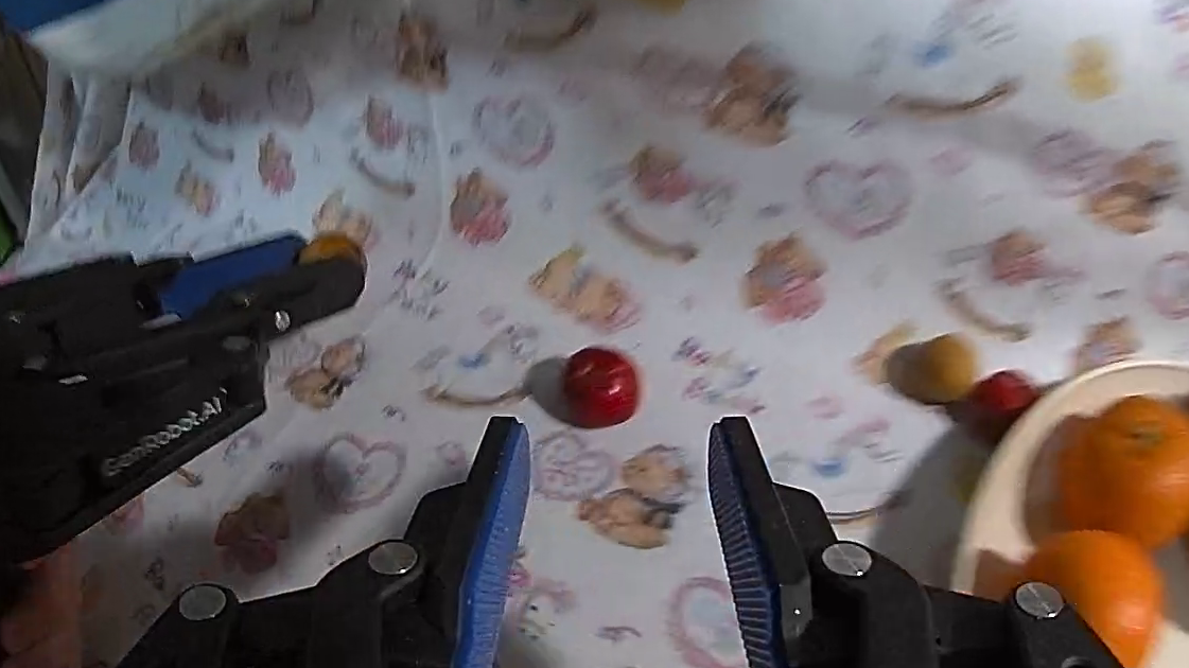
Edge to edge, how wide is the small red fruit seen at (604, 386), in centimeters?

About 2.4 centimeters, judging by the image.

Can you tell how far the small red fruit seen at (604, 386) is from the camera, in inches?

I'd estimate 8.0 inches.

